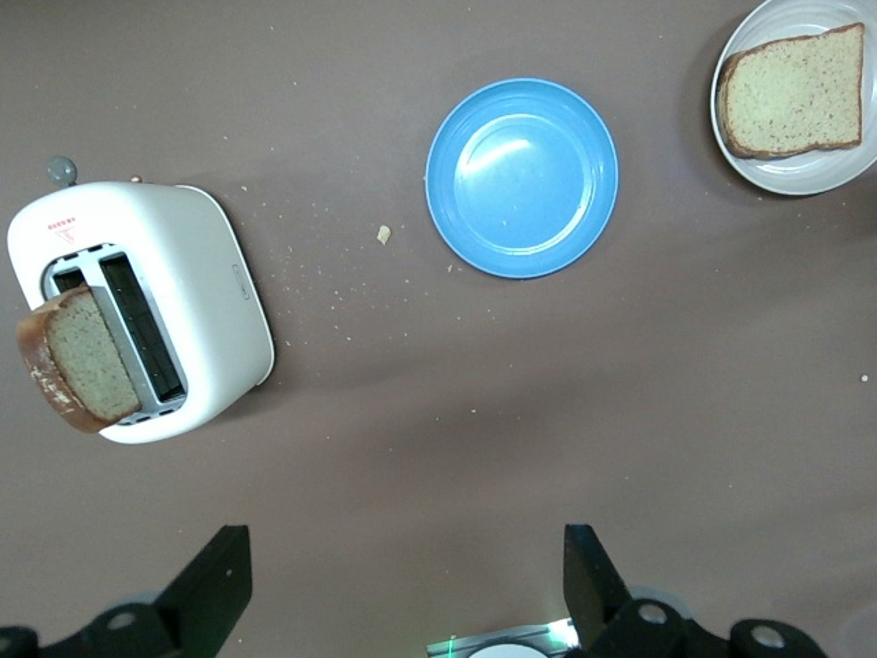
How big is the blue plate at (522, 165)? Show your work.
True size ≈ 19.8 cm
Edges: (452, 248), (592, 108)
Size in the image = sqrt((592 - 452)^2 + (248 - 108)^2) = 198 px
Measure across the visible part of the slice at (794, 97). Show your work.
True size ≈ 11.2 cm
Edges: (786, 39), (802, 153)
Size in the image = sqrt((802 - 786)^2 + (153 - 39)^2) = 115 px
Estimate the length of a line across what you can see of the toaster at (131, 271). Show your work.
True size ≈ 21.5 cm
Edges: (96, 182), (194, 427)
Size in the image = sqrt((194 - 96)^2 + (427 - 182)^2) = 264 px
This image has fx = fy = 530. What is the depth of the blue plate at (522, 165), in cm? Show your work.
Depth = focal length * true size / size in the image = 530 * 19.8 / 198 = 53.0 cm
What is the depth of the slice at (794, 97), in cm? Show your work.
Depth = focal length * true size / size in the image = 530 * 11.2 / 115 = 51.6 cm
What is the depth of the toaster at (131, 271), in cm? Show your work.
Depth = focal length * true size / size in the image = 530 * 21.5 / 264 = 43.2 cm
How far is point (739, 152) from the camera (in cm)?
54.3
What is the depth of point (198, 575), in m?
0.121
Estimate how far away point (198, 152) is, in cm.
56.5
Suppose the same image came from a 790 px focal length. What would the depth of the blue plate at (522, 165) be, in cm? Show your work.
Depth = focal length * true size / size in the image = 790 * 19.8 / 198 = 79.0 cm
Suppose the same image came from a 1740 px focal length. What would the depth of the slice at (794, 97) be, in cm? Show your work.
Depth = focal length * true size / size in the image = 1740 * 11.2 / 115 = 169.5 cm
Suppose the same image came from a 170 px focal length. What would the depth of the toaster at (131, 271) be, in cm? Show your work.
Depth = focal length * true size / size in the image = 170 * 21.5 / 264 = 13.8 cm
